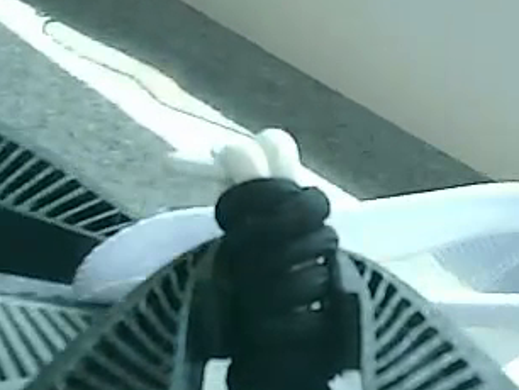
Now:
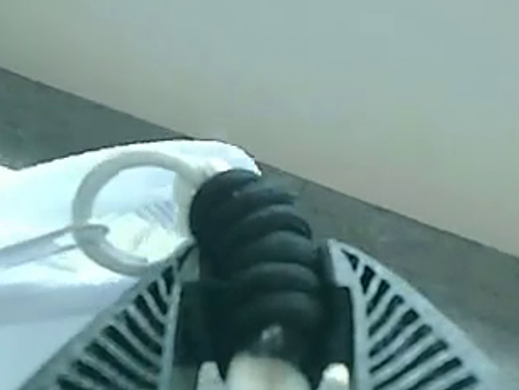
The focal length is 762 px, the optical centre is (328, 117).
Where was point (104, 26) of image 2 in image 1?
[387, 39]
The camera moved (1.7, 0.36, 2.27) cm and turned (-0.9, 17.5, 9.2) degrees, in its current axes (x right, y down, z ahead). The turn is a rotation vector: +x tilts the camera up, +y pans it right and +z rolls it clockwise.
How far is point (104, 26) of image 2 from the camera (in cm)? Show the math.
Match in image 1: (387, 39)
Lens distortion: small
Corrected for the turn = (387, 39) rotated by (0.9, -17.5, -9.2) degrees = (137, 35)
Parallax in x = 137 - 104 = 33 px
Pixels from centre = 137 - 328 = -191 px
Depth = (focal length * move right - pixels from centre * move ahead) / parallax = (762 * 1.7 - (-191) * 2.27) / 33 = (1295.4 - (-433.57)) / 33 = 1728.97 / 33 = 52.4 cm
